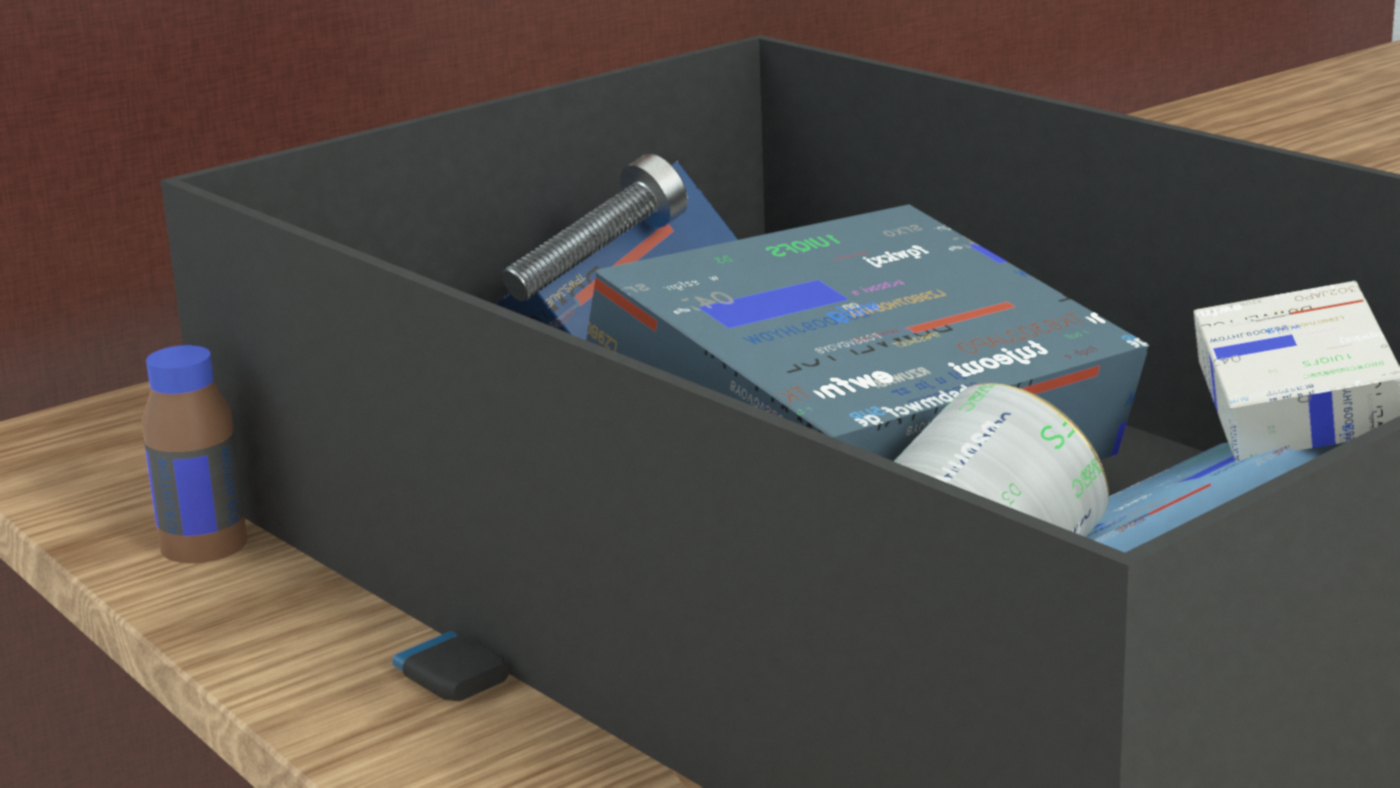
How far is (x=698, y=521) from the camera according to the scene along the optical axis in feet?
2.711

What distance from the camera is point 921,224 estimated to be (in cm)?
105.3

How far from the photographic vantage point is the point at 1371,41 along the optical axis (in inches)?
82.55

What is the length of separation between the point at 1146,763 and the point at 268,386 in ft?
1.695

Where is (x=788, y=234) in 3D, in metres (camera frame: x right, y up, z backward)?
(0.041, 0.073, -1.018)

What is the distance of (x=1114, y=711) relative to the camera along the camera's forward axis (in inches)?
27.05

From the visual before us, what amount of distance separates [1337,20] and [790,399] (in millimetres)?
1348

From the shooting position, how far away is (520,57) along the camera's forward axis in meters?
1.519

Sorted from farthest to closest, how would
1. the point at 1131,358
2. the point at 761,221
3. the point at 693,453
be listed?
the point at 761,221
the point at 1131,358
the point at 693,453

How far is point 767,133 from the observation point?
133.9 centimetres

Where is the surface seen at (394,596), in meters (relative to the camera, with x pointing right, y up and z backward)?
(-0.141, -0.094, -1.025)

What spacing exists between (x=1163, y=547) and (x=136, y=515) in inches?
24.69

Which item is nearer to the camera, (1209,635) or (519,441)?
(1209,635)

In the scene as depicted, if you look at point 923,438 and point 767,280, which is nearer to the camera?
point 923,438

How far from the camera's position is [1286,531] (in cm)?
72.0

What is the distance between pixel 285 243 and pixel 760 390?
0.256 metres

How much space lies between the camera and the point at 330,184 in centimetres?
114.8
